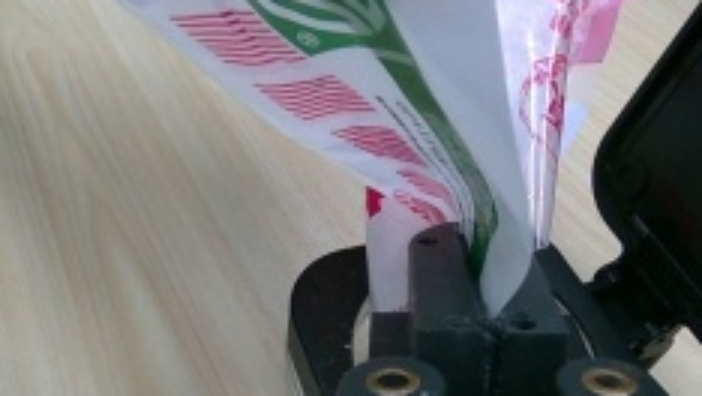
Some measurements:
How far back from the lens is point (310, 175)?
approx. 29.5 cm
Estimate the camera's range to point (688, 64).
approx. 14.7 cm
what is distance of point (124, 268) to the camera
approx. 24.6 cm
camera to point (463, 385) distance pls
approx. 7.7 cm
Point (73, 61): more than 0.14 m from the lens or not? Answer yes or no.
yes
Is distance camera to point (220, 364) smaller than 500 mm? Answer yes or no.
yes
